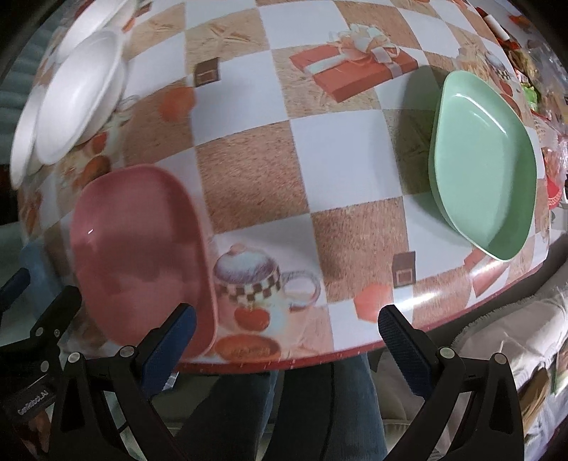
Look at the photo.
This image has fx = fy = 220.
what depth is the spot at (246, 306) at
Looks like 166 mm.
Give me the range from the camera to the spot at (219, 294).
Its depth is about 166 mm.
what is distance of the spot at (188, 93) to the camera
About 137 mm.
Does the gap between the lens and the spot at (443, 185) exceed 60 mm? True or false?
True.
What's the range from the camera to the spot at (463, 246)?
I'd estimate 148 mm.
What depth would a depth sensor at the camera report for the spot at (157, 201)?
It's roughly 153 mm from the lens.
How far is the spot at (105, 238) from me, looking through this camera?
162 mm, roughly.
